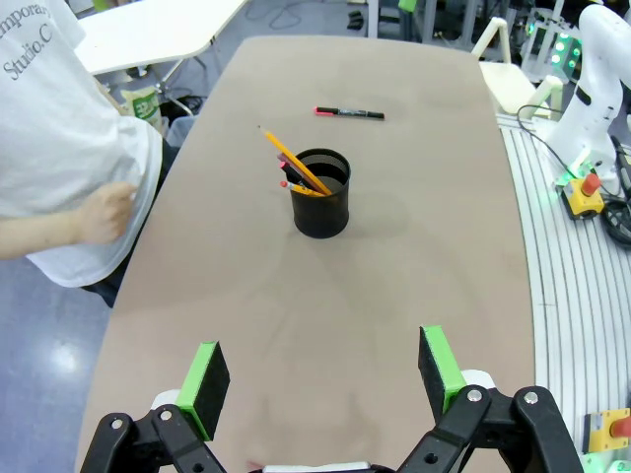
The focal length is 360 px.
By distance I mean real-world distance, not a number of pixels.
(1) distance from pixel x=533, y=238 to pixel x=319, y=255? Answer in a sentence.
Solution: The real-world distance between pixel x=533, y=238 and pixel x=319, y=255 is approximately 470 mm.
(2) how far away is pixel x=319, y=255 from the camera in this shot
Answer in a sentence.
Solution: Relative to the camera, pixel x=319, y=255 sits at a depth of 503 mm.
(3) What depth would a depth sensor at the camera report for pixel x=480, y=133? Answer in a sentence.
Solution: Seen from the camera, pixel x=480, y=133 lies at a depth of 613 mm.
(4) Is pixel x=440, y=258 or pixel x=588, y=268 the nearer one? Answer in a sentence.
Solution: Measured from the camera, the closer of pixel x=440, y=258 and pixel x=588, y=268 is pixel x=440, y=258.
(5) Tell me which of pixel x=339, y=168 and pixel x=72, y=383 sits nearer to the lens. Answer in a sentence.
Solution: Between pixel x=339, y=168 and pixel x=72, y=383, the one closer to the camera is pixel x=339, y=168.
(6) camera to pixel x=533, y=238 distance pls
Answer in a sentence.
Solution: The distance between the lens and pixel x=533, y=238 is 650 mm.
